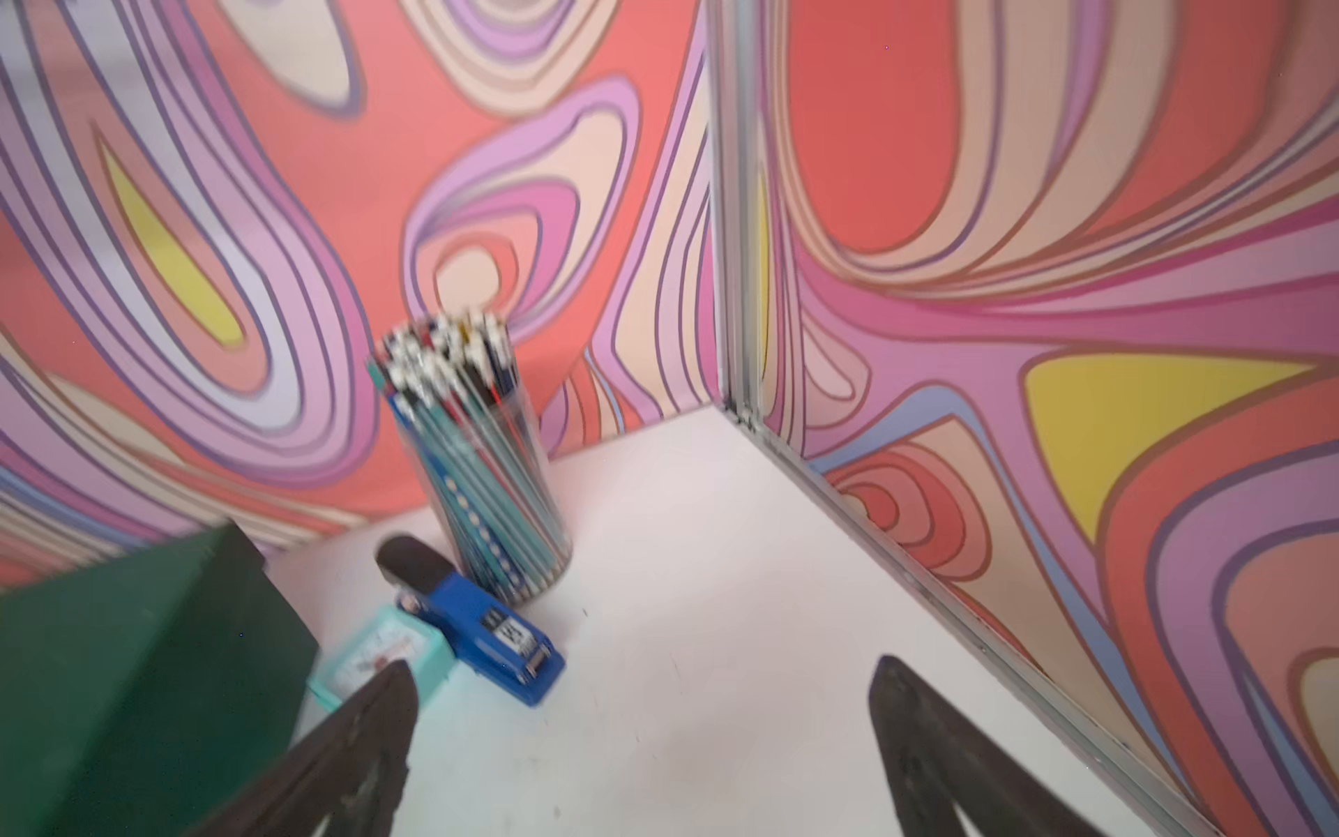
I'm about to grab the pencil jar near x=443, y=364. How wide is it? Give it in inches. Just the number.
3.0

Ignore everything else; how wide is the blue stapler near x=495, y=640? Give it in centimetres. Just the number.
4.0

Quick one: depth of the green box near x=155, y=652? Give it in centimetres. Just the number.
20.9

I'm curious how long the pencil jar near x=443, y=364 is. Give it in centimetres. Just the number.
19.1

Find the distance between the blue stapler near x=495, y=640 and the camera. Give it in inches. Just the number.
10.9

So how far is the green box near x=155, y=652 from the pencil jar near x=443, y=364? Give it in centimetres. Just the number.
17.2

